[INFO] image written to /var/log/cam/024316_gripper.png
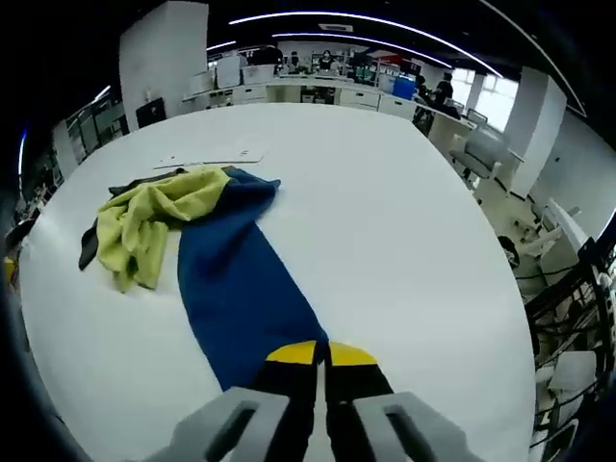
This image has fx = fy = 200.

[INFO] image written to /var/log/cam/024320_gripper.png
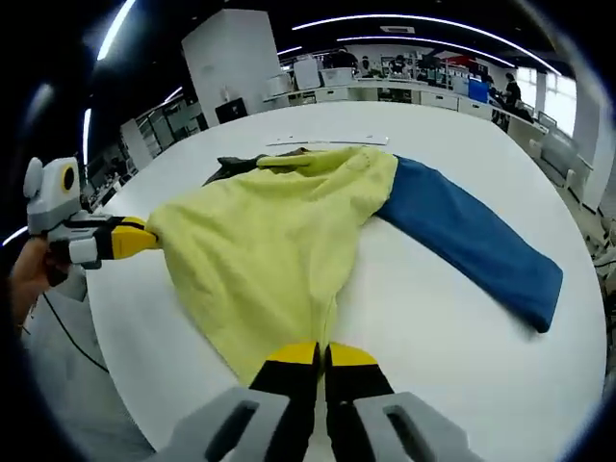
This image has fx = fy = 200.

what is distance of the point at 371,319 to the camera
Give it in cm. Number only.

14.3

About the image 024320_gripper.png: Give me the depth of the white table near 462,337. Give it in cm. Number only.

11.5

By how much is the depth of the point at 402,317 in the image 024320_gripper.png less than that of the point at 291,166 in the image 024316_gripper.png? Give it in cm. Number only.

18.5

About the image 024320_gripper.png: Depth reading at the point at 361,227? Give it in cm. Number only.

20.7

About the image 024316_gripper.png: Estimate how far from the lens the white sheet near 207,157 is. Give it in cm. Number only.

35.0

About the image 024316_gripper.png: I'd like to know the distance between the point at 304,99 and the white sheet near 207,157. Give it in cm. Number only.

441.5

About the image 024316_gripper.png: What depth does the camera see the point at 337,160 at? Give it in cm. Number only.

35.3

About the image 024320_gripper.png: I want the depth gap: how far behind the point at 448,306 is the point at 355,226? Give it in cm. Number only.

5.9

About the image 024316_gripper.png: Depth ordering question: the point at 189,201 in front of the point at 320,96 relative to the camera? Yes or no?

Yes.

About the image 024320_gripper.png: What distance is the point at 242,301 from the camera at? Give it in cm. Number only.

14.3

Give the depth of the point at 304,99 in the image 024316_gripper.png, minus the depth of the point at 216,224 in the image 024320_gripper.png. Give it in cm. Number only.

337.7

